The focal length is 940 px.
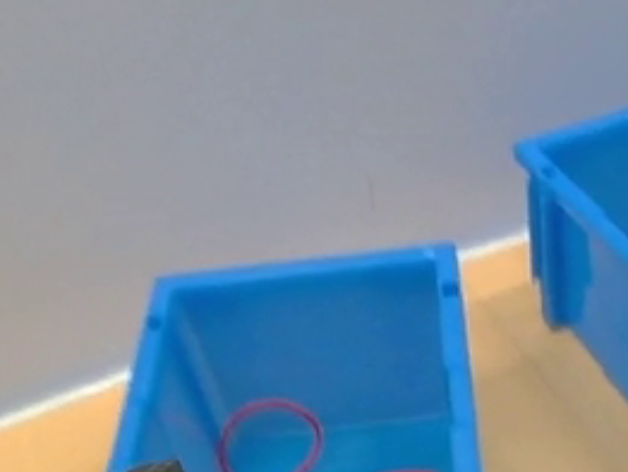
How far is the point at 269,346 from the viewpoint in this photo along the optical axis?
493mm

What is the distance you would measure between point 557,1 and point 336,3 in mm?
140

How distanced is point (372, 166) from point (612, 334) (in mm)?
186

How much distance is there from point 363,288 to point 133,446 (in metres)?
0.139

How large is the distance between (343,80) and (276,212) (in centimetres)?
8.9

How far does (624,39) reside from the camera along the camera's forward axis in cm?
60.3

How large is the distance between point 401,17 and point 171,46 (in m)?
0.128

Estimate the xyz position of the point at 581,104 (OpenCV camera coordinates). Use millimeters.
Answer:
(176, -87, 617)

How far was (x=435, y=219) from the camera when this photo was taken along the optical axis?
629 mm

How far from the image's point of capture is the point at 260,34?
532mm

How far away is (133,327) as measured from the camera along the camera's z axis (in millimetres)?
595

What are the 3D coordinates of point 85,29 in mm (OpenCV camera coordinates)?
(-108, -98, 503)

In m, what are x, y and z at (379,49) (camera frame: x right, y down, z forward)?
(0.040, -0.105, 0.556)

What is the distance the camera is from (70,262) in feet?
1.848

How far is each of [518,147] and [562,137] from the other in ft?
0.084

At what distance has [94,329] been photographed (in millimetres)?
588

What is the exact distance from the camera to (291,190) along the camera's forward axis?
1.915ft

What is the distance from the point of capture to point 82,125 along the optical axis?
0.527 meters
